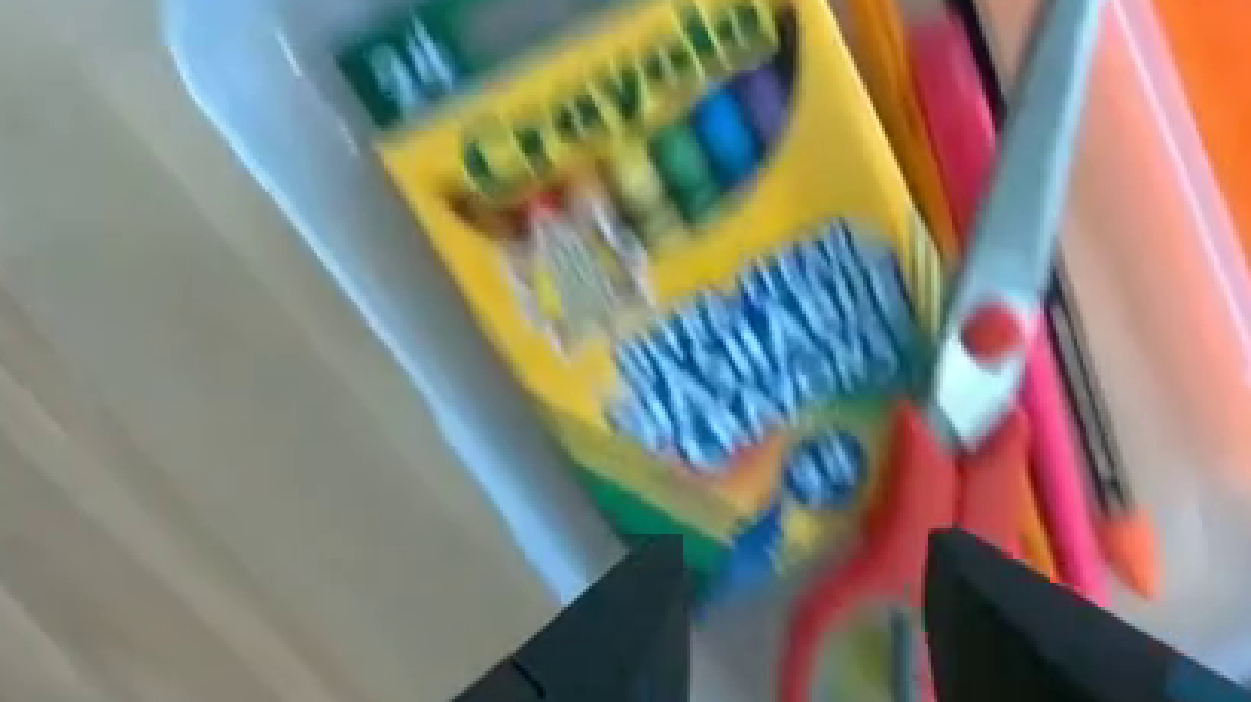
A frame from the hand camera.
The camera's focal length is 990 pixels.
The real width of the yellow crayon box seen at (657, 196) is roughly 2.8 inches.
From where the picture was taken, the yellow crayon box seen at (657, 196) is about 6.1 inches away.
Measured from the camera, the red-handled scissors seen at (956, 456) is 7.1 inches away.
